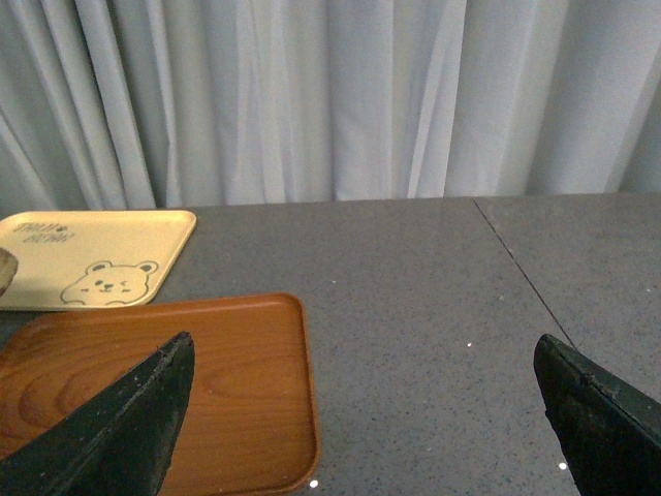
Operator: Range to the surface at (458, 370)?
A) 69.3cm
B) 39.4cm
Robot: B)
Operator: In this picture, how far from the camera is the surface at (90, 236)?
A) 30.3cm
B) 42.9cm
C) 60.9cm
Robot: C)
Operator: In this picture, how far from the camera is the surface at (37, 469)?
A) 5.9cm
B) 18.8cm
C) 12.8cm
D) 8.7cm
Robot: A)
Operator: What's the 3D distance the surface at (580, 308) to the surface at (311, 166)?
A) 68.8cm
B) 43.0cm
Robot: B)
